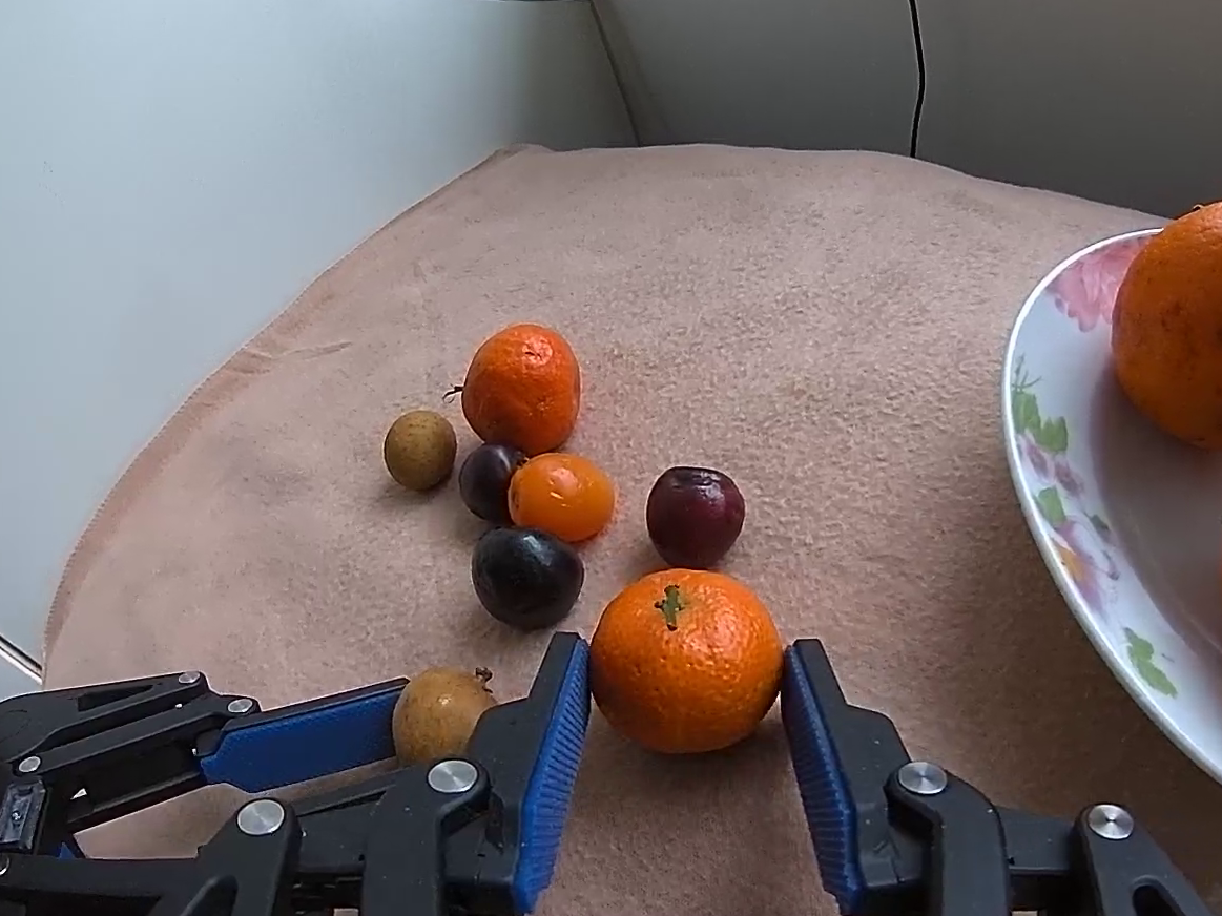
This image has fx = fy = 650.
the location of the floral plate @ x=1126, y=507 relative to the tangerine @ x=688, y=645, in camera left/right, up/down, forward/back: 9.9 cm to the right, 2.3 cm up and 1.1 cm forward
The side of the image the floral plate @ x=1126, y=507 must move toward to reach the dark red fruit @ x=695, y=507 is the left.
